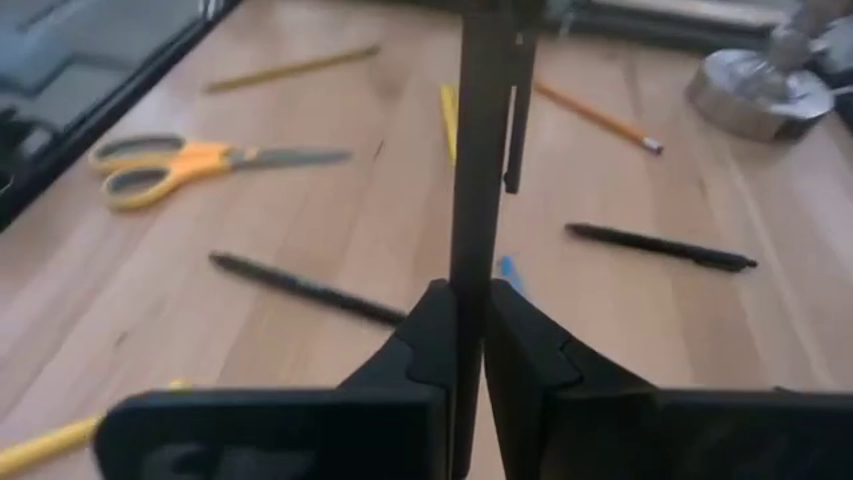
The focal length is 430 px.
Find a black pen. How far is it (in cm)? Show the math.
Position in the image: (715, 259)
Edge pixels: (565, 228), (754, 267)
Size in the image = sqrt((754 - 565)^2 + (267 - 228)^2) = 193 px
Actual size: about 14.6 cm
Distance = focal length * actual size / size in the image = 430 * 14.6 / 193 = 32.5 cm
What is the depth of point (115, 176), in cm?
31.2
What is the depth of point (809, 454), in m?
0.035
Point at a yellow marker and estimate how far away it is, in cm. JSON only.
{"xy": [45, 451], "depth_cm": 18.6}
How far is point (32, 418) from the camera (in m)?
0.199
